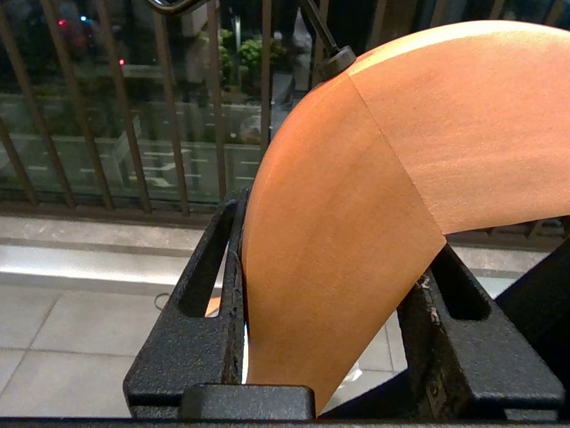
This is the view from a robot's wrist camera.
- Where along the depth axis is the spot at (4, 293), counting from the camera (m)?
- 1.38 metres
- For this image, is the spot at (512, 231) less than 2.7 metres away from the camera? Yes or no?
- yes
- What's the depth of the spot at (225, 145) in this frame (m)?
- 1.12 metres
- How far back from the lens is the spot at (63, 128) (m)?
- 1.11 metres
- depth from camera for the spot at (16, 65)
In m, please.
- 0.98 metres
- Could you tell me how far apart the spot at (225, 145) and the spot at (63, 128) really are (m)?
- 0.47 metres
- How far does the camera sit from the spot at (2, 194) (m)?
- 1.27 metres
